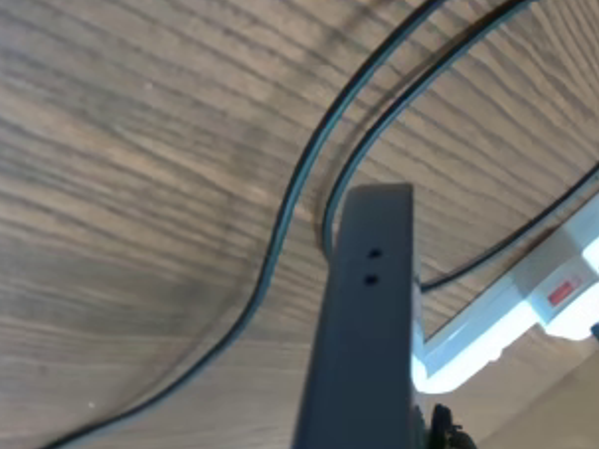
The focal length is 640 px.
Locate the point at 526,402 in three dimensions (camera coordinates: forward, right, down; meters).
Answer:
(0.761, 0.282, 0.221)

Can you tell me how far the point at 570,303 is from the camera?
374 mm

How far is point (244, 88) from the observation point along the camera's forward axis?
0.212 m

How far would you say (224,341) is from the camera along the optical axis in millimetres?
294

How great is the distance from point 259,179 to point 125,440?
191 millimetres

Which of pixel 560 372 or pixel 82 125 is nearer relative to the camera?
pixel 82 125

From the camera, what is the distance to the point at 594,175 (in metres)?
0.365

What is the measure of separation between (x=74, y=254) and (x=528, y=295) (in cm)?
28.0

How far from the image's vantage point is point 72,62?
18.2 centimetres

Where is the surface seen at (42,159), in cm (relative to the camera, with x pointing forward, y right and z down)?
(20.2, -7.3, -1.9)

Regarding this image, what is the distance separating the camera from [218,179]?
238 millimetres

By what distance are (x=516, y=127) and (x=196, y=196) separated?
0.505 feet

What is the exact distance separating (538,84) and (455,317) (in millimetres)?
203

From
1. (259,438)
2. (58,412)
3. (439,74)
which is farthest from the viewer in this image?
(259,438)

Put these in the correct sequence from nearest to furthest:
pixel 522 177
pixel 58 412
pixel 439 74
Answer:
pixel 439 74 < pixel 58 412 < pixel 522 177

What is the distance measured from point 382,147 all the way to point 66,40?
129 mm

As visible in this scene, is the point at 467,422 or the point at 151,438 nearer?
the point at 151,438

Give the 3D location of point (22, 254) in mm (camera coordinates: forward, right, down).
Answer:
(228, -89, 10)

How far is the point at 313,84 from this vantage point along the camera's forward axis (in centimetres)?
22.3

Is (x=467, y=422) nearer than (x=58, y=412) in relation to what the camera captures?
No

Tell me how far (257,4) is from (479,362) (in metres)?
0.340

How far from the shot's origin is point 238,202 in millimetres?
253

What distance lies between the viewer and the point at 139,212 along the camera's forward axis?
0.771 feet
